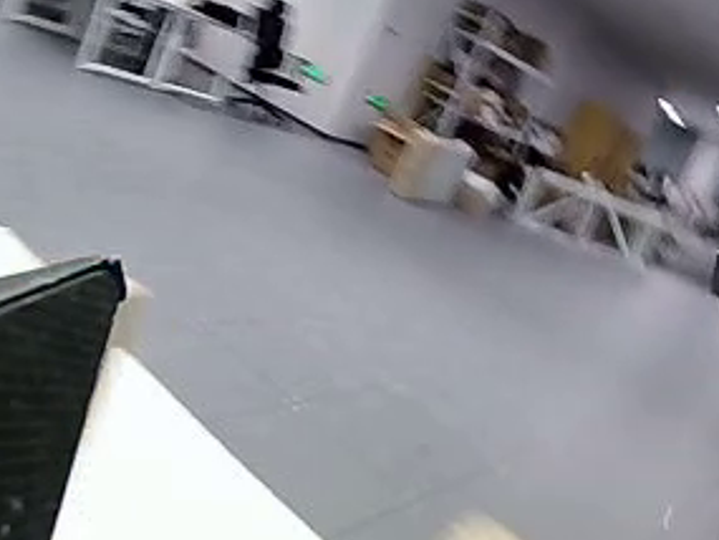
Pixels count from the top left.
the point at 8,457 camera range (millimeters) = 78
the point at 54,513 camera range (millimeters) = 88
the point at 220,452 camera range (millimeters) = 641
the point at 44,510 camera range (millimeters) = 86
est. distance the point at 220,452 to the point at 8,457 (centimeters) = 58
